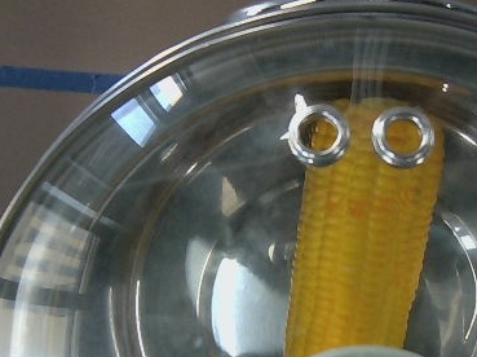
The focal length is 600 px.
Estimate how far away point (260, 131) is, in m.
0.20
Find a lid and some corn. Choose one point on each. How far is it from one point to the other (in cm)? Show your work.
Lid: at (127, 309), depth ≈ 22.3 cm
Corn: at (365, 217), depth ≈ 21.7 cm
Difference across the image ≈ 9.5 cm
Depth difference = 22.3 − 21.7 = 0.6 cm
Distance = √(difference across the image² + depth difference²) = √(9.5² + 0.6²) = 9.5 cm
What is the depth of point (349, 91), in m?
0.19
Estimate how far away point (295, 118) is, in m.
0.20
